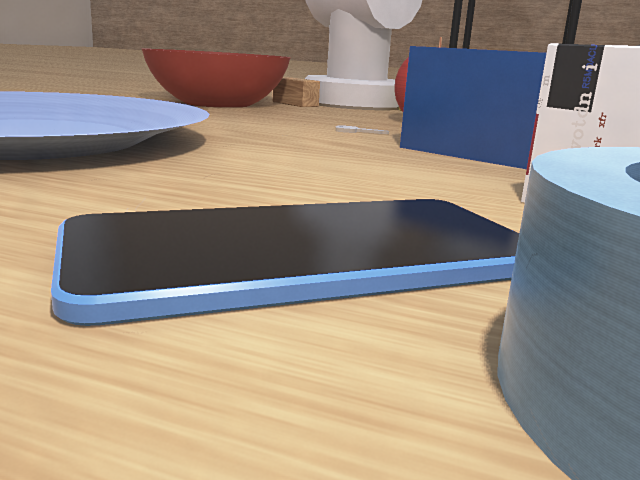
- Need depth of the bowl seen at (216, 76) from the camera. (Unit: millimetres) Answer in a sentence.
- In camera coordinates, the bowl seen at (216, 76) has a depth of 603 millimetres.
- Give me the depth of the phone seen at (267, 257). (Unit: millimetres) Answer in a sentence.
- The camera is separated from the phone seen at (267, 257) by 173 millimetres.
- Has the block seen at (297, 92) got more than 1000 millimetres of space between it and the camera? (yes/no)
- no
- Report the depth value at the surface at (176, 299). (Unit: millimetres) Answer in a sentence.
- By my estimate, the surface at (176, 299) is 147 millimetres from the camera.
